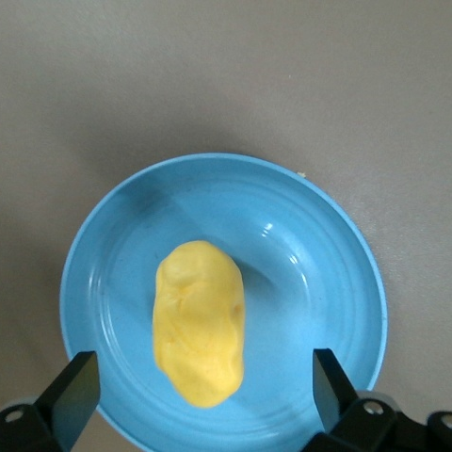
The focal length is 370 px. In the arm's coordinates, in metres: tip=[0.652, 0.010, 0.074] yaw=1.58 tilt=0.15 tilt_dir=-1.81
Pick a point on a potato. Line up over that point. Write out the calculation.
Potato: at (198, 323)
Going straight down, the gripper lands at: (214, 342)
Error right in the picture ≈ -0.009 m
Error up in the picture ≈ 0.010 m
Picture right, in the arm's axes = (cos(yaw), sin(yaw)) = (cos(1.58), sin(1.58)) = (-0.009, 1.000)
Picture up, in the arm's axes = (-sin(yaw), cos(yaw)) = (-1.000, -0.009)
Move = error right × picture right + error up × picture up = -0.009 × (-0.009, 1.000) + 0.010 × (-1.000, -0.009) = (-0.010, -0.009) m
Goal = tip + move = (0.652, 0.010) + (-0.010, -0.009) = (0.642, 0.001) m
Distance to move = √((-0.010)² + (-0.009)²) = 0.013 m
Already lined up (within 0.02 m)? 0.013 < 0.02, so yes
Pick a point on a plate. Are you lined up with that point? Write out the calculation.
Plate: at (322, 273)
Going straight down, the gripper lands at: (214, 342)
Error right in the picture ≈ 0.057 m
Error up in the picture ≈ 0.027 m
Picture right, in the arm's axes = (cos(yaw), sin(yaw)) = (cos(1.58), sin(1.58)) = (-0.009, 1.000)
Picture up, in the arm's axes = (-sin(yaw), cos(yaw)) = (-1.000, -0.009)
Move = error right × picture right + error up × picture up = 0.057 × (-0.009, 1.000) + 0.027 × (-1.000, -0.009) = (-0.028, 0.057) m
Goal = tip + move = (0.652, 0.010) + (-0.028, 0.057) = (0.624, 0.067) m
Distance to move = √((-0.028)² + 0.057²) = 0.064 m
Lined up (within 0.02 m)? 0.064 ≥ 0.02, so no
